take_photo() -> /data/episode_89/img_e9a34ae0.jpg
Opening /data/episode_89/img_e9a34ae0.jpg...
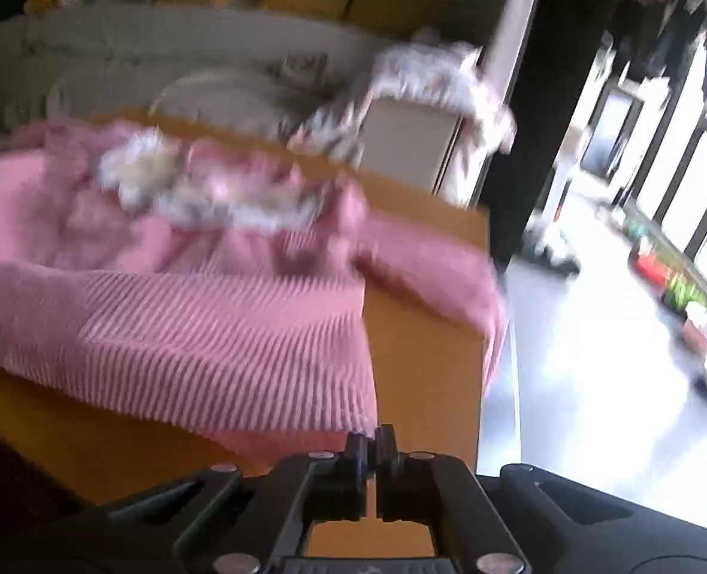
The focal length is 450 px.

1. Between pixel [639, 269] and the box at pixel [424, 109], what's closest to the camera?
the box at pixel [424, 109]
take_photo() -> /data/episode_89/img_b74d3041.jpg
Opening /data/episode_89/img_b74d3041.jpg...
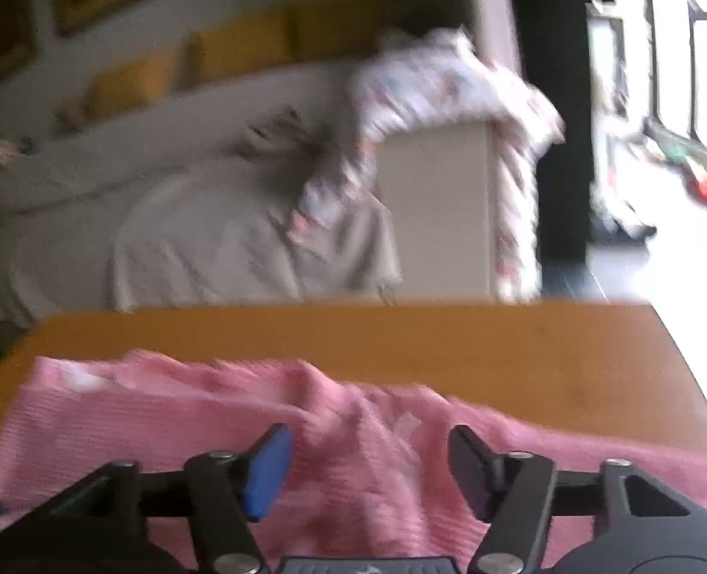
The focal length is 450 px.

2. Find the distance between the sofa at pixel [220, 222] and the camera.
around 37.0 inches
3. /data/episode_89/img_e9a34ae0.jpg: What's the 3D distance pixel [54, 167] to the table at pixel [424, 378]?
around 16.3 inches
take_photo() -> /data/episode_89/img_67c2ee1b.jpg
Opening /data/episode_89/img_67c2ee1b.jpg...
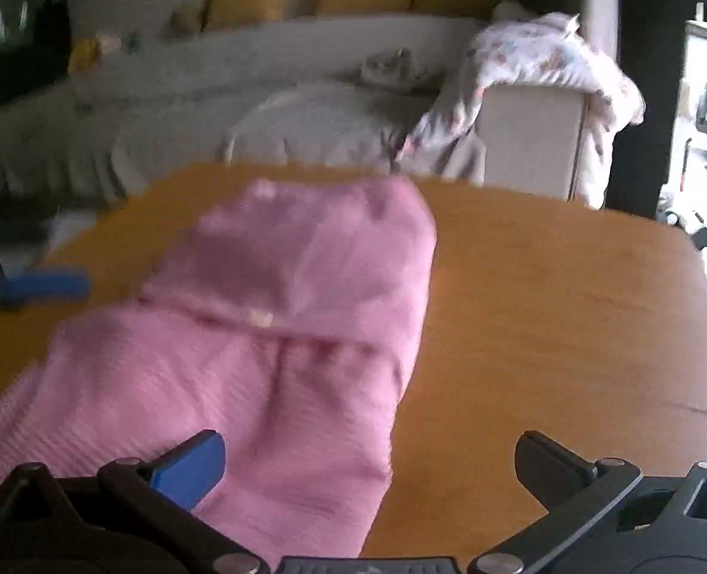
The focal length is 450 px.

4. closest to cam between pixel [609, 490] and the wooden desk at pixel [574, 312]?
pixel [609, 490]
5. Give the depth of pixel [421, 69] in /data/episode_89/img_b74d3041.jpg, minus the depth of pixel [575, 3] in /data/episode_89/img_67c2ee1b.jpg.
-8.8 inches
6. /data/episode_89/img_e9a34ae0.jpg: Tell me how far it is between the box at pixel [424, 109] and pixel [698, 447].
around 53.2 inches
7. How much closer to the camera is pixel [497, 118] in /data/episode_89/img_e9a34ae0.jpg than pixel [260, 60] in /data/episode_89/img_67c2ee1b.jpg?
24.0 inches
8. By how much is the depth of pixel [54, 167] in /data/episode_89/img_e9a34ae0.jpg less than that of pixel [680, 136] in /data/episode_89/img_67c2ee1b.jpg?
35.5 inches
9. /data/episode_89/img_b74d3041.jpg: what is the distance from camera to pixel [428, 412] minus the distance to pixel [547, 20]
around -32.0 inches
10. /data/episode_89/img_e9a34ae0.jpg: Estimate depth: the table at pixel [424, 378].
around 10.9 inches
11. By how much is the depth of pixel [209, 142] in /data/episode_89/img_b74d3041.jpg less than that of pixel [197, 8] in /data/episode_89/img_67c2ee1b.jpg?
10.0 inches
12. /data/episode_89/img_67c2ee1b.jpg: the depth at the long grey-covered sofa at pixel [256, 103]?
around 49.0 inches
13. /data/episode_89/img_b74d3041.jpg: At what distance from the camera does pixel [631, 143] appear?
around 115.5 inches
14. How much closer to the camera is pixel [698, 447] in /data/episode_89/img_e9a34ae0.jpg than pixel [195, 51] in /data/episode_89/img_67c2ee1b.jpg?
24.5 inches
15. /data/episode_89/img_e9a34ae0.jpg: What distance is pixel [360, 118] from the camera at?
around 40.5 inches
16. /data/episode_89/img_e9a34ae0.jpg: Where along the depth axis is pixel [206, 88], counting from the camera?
around 48.2 inches
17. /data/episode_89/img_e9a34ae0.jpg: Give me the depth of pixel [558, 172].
around 66.1 inches
